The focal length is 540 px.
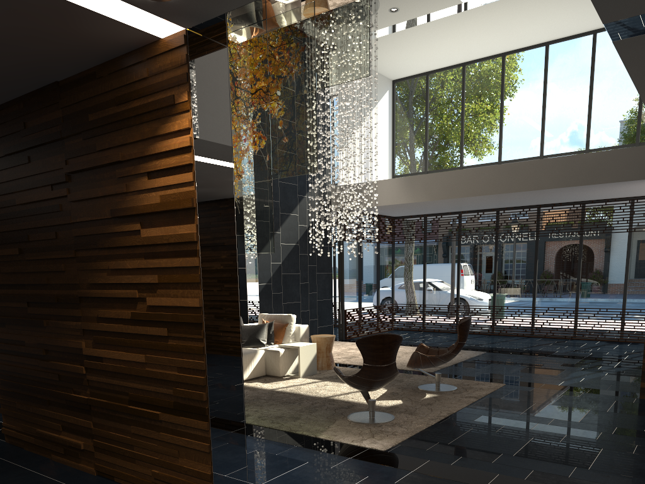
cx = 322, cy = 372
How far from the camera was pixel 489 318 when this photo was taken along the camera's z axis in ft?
40.6

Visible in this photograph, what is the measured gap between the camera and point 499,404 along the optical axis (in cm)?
611

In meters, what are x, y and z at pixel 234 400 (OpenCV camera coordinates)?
(-0.56, 0.18, 3.48)

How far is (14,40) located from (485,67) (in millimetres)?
11102

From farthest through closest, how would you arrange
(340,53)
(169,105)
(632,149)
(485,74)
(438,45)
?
(485,74) → (438,45) → (632,149) → (340,53) → (169,105)

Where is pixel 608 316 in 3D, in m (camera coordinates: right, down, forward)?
(5.79, -1.14, 11.01)

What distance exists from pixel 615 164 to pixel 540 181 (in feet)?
3.68

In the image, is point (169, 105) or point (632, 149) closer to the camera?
point (169, 105)

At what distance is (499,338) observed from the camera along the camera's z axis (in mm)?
11928

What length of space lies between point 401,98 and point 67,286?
1125 centimetres

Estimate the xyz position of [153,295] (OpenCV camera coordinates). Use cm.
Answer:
(-107, -49, 342)

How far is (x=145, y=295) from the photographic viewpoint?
347 centimetres

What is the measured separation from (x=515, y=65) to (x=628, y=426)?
9281mm

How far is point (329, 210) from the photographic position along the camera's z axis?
9.98 metres

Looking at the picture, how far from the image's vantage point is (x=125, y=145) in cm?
337

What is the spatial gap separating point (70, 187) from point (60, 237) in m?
0.39

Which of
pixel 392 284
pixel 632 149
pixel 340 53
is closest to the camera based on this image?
pixel 340 53

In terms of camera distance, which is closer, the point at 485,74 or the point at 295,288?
the point at 295,288

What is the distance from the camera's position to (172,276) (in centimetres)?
328

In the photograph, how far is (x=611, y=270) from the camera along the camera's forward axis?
10.8 meters

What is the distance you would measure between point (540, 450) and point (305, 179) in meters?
7.83

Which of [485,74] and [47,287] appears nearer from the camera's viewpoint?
[47,287]

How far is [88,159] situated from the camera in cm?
361
